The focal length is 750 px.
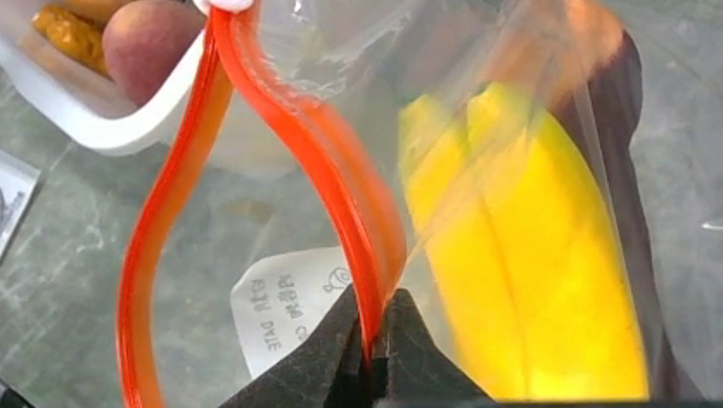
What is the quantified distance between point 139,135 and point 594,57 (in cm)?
20.4

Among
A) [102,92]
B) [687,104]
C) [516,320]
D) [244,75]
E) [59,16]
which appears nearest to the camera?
[244,75]

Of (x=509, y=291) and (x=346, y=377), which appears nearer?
(x=346, y=377)

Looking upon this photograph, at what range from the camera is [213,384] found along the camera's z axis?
18.30 inches

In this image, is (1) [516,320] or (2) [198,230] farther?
(2) [198,230]

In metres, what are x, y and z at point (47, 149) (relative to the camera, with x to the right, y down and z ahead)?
(-0.242, -0.042, 0.594)

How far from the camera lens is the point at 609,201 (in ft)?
0.776

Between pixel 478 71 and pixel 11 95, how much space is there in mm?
513

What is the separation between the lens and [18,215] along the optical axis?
23.01 inches

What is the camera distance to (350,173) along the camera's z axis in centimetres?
14.4

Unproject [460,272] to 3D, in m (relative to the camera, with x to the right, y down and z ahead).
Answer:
(0.031, 0.021, 0.233)

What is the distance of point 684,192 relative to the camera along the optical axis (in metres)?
0.350

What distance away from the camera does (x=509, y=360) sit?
0.233 meters

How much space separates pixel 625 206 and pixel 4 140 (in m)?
0.536

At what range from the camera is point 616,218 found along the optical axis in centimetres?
23.8

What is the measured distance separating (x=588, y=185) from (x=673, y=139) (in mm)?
154

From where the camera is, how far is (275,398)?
88 millimetres

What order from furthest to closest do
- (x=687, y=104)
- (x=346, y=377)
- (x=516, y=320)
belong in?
(x=687, y=104)
(x=516, y=320)
(x=346, y=377)

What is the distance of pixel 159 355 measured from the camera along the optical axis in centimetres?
48.9

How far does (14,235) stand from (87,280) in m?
0.090

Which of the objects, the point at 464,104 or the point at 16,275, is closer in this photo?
the point at 464,104

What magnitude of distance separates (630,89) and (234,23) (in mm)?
143

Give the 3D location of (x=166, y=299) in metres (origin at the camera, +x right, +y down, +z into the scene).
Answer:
(-0.127, 0.063, 0.499)
